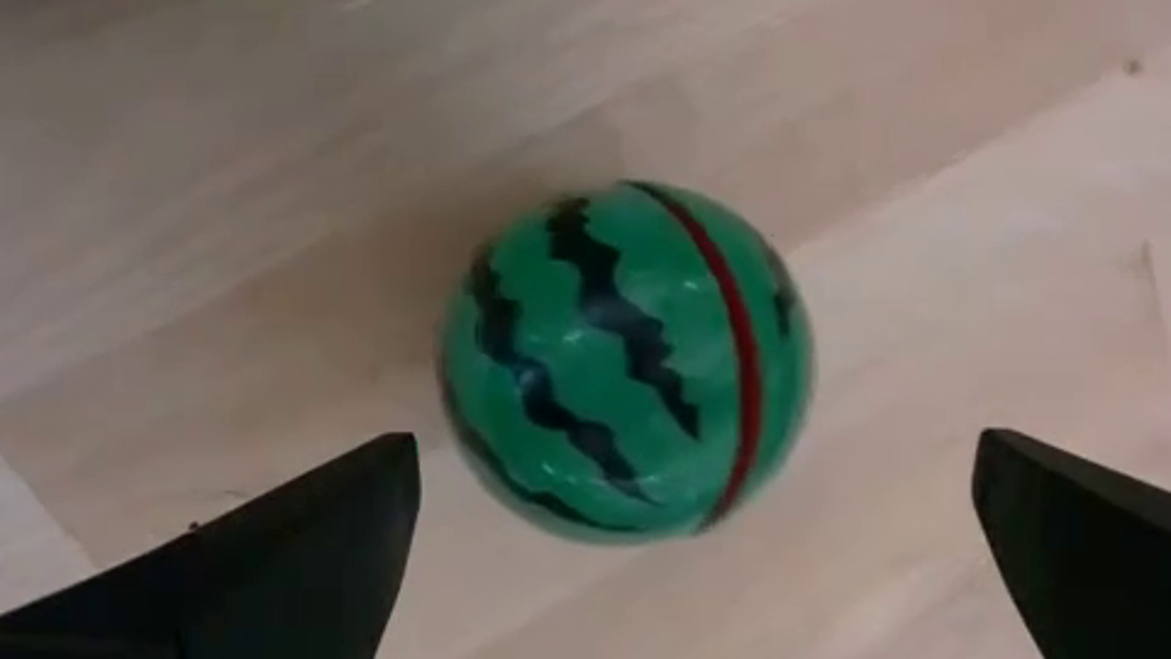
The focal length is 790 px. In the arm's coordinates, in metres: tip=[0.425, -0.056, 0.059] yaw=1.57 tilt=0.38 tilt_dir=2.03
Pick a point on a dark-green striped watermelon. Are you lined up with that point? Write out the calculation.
Dark-green striped watermelon: at (628, 362)
Going straight down, the gripper lands at: (691, 459)
Gap right in the picture ≈ -0.008 m
Gap up in the picture ≈ 0.014 m
Picture right, in the arm's axes = (cos(yaw), sin(yaw)) = (cos(1.57), sin(1.57)) = (0.001, 1.000)
Picture up, in the arm's axes = (-sin(yaw), cos(yaw)) = (-1.000, 0.001)
Move = gap right × picture right + gap up × picture up = -0.008 × (0.001, 1.000) + 0.014 × (-1.000, 0.001) = (-0.014, -0.008) m
Target = tip + move = (0.425, -0.056) + (-0.014, -0.008) = (0.411, -0.064) m
Distance to move = √((-0.014)² + (-0.008)²) = 0.016 m
Lined up (within 0.02 m)? 0.016 < 0.02, so yes
